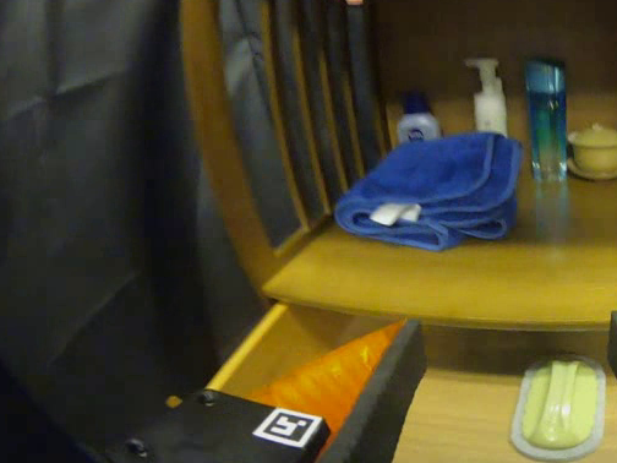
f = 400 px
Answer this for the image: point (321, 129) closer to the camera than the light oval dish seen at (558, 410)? No.
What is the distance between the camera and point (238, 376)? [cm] 37.9 cm.
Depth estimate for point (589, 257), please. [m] 0.320 m.
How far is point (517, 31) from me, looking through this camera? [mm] 479 mm.
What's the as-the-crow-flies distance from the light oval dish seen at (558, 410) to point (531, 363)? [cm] 10.0 cm.
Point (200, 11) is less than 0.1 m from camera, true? No.
